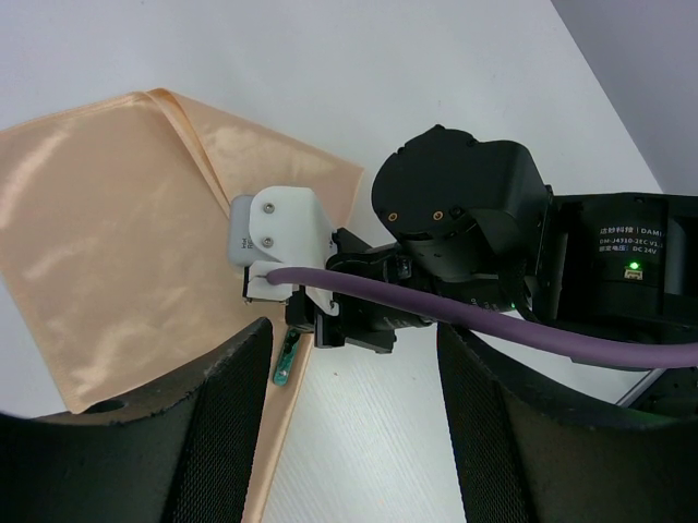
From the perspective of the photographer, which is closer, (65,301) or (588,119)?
(65,301)

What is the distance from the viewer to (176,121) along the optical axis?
39.7cm

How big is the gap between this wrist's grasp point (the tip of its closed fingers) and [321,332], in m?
0.109

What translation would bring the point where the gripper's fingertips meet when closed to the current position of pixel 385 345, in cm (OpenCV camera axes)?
(2.3, 3.9, 15.1)

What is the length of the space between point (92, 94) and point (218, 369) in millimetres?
411

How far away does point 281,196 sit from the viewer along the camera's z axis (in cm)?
22.1

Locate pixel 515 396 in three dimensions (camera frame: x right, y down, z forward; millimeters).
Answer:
(30, 25, 78)

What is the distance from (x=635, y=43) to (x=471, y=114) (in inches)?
12.49

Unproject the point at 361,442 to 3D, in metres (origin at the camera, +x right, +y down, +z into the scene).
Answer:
(0.006, 0.170, 0.403)

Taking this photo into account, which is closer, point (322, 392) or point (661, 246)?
point (661, 246)

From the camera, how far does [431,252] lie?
192 mm

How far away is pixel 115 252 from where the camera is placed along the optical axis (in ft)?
1.213

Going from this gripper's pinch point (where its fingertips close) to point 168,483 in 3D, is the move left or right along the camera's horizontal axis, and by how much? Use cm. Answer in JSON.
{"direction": "left", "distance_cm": 2.8}

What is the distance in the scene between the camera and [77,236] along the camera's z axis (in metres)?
0.363

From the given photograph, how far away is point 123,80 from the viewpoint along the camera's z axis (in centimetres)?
40.5

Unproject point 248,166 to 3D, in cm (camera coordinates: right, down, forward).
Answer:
(-10.5, -9.5, 41.9)

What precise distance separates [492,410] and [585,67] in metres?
0.704

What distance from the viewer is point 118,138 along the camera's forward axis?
391mm

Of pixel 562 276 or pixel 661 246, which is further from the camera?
pixel 562 276

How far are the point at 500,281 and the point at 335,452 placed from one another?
10.44 inches

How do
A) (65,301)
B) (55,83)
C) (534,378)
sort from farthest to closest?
1. (55,83)
2. (65,301)
3. (534,378)

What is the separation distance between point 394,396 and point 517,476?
14.24 inches

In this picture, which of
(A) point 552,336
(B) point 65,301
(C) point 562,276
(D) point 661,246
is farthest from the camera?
(B) point 65,301

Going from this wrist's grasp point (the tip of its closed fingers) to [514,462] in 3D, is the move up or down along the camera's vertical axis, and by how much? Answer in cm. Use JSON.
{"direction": "down", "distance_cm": 1.7}

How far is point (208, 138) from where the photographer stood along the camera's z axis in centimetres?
40.7

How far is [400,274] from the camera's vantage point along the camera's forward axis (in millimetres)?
251

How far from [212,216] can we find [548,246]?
12.14 inches
